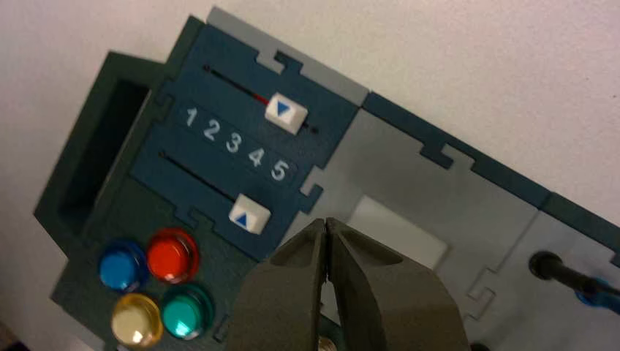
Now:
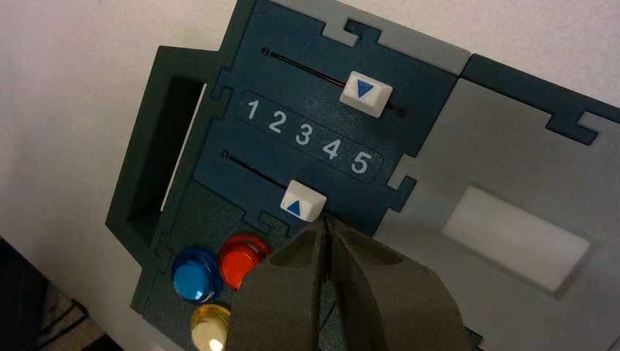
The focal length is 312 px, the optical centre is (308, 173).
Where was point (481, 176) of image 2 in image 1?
[372, 188]
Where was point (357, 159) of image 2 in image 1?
[277, 167]
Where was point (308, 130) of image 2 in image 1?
[238, 139]
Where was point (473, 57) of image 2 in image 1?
[371, 94]
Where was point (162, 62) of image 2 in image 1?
[110, 66]
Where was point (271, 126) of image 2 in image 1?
[206, 133]
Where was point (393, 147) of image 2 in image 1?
[306, 159]
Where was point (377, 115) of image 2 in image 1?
[294, 132]
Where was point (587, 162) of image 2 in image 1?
[446, 182]
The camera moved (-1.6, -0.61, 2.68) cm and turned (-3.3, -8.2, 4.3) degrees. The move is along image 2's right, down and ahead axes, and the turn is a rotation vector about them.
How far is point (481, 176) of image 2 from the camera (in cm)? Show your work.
Match in image 1: (372, 188)
Lens distortion: small
Without the rotation = (372, 188) rotated by (3.3, 8.2, -4.3) degrees = (421, 163)
Parallax in x = 421 - 481 = -60 px
Pixels from centre = 421 - 308 = 113 px
Depth = (focal length * move right - pixels from centre * move ahead) / parallax = (312 * (-1.6) - 113 * 2.68) / (-60) = (-499.2 - 302.84) / (-60) = -802.04 / (-60) = 13.4 cm
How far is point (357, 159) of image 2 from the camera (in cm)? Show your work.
Match in image 1: (277, 167)
Lens distortion: small
Without the rotation = (277, 167) rotated by (3.3, 8.2, -4.3) degrees = (321, 150)
Parallax in x = 321 - 357 = -36 px
Pixels from centre = 321 - 308 = 13 px
Depth = (focal length * move right - pixels from centre * move ahead) / parallax = (312 * (-1.6) - 13 * 2.68) / (-36) = (-499.2 - 34.84) / (-36) = -534.04 / (-36) = 14.8 cm
